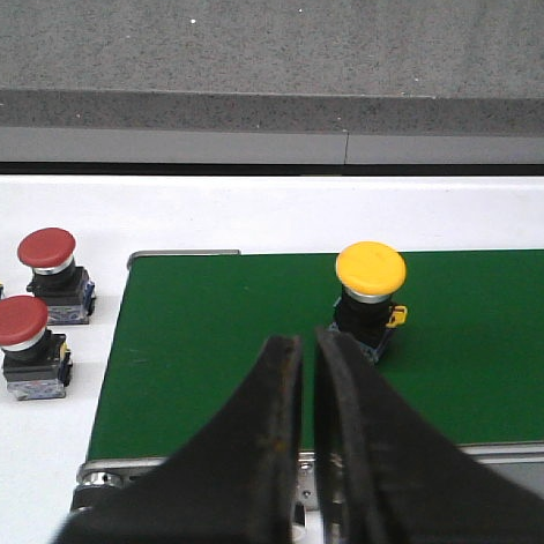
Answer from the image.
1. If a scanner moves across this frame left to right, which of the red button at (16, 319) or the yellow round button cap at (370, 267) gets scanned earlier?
the red button
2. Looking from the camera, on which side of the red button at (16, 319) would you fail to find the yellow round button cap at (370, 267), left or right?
left
